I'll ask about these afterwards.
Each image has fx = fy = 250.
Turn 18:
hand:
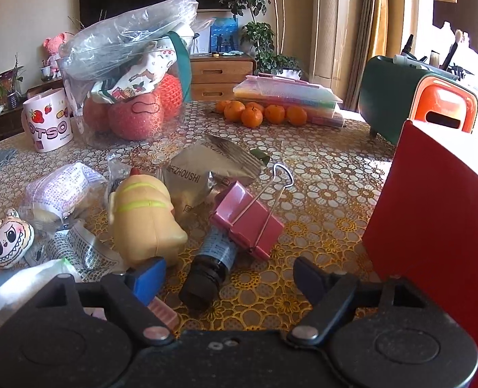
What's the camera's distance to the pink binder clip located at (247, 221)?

About 16.8 cm.

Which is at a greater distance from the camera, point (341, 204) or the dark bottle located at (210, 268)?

It would be point (341, 204).

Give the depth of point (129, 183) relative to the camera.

It's roughly 17.1 cm from the lens.

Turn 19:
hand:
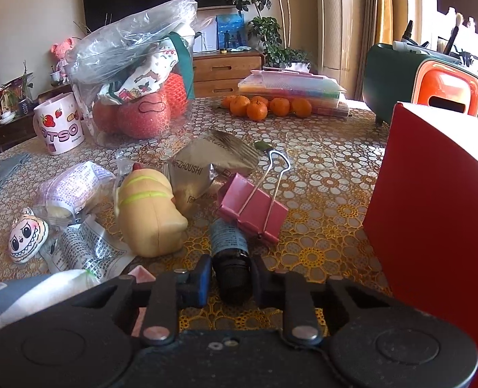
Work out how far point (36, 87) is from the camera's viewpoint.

Point (36, 87) sits about 159.0 cm away.

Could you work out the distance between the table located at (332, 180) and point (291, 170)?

~4.7 cm

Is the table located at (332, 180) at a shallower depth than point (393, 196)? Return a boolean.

False

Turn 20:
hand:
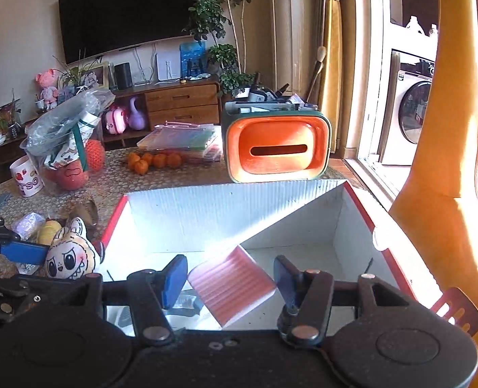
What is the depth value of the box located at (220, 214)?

It's about 31.7 cm away.

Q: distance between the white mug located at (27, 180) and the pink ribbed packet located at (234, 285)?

approx 66.3 cm

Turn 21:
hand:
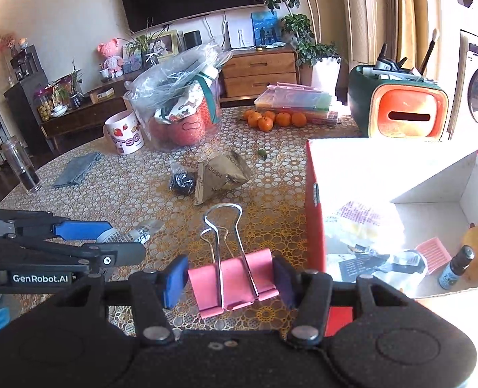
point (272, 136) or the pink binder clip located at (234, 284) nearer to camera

Looks like the pink binder clip located at (234, 284).

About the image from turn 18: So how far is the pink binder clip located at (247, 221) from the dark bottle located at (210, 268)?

Somewhere around 4.0 cm.

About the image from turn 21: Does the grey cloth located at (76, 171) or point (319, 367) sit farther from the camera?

The grey cloth located at (76, 171), it's more distant.

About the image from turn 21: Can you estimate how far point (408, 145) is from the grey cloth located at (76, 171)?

Best guess: 71.8 cm.

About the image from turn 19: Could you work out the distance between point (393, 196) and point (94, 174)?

Just about 26.1 cm.

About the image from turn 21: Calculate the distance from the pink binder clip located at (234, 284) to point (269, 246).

approx 19.4 cm

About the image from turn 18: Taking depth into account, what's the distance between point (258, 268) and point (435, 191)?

My estimate is 13.0 cm.

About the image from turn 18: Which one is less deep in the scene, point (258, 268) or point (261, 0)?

The closer one is point (258, 268).

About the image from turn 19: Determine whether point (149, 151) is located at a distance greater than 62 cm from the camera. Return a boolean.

False

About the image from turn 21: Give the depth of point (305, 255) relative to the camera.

30.2 cm or so.

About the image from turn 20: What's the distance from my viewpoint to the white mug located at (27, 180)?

It's roughly 49.2 cm from the lens.

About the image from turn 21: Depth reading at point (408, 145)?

Approximately 27.4 cm.

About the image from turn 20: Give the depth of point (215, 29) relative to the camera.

Point (215, 29) sits about 147.0 cm away.

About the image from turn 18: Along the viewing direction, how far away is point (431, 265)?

Its depth is about 11.2 cm.

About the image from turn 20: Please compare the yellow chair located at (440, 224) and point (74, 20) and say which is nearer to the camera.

That would be the yellow chair located at (440, 224).

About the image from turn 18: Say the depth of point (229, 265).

Around 15.9 cm.

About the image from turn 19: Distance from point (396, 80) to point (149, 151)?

Close to 37.0 cm.

